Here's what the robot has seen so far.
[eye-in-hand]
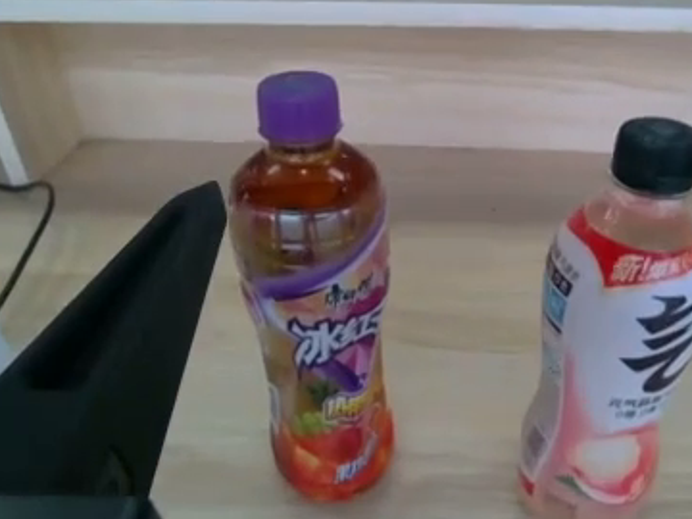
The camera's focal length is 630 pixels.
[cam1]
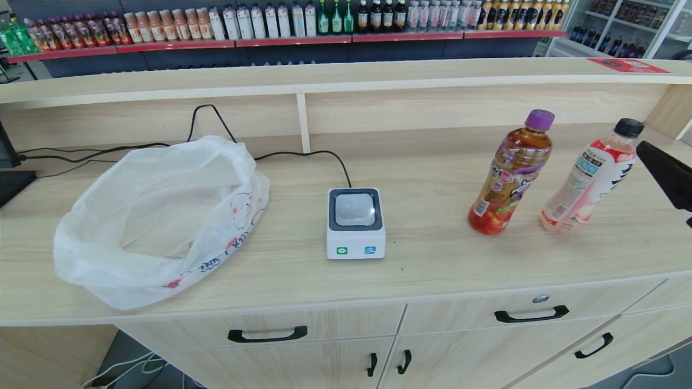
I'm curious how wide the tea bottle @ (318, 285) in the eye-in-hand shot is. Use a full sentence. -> The physical width of the tea bottle @ (318, 285) in the eye-in-hand shot comes out to 5.7 centimetres.
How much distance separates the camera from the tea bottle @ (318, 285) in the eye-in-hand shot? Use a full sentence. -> In camera coordinates, the tea bottle @ (318, 285) in the eye-in-hand shot has a depth of 23.3 centimetres.
